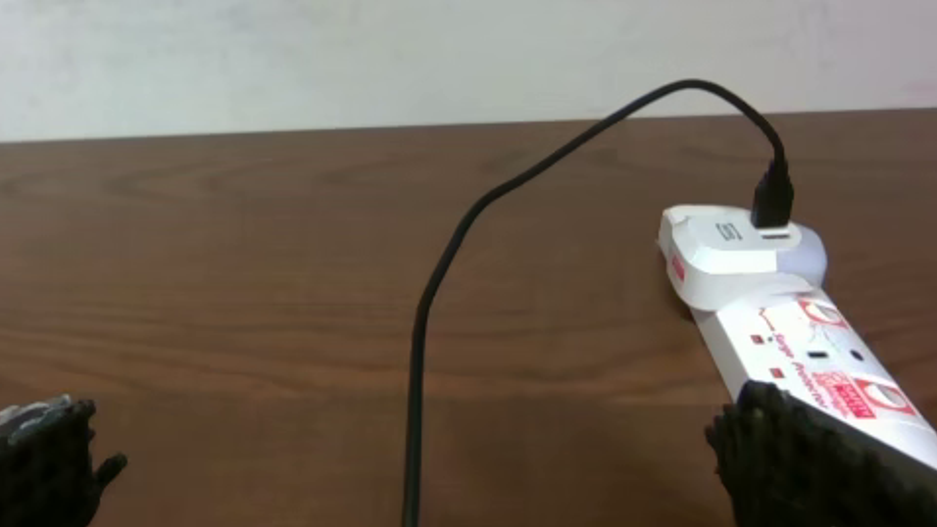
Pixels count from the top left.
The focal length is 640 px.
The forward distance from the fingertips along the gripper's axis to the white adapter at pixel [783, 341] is 17.3 cm.
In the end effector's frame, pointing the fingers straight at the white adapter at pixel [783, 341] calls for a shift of 18.1 cm right and 10.2 cm down.
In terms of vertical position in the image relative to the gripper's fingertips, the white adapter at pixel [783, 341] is further up.
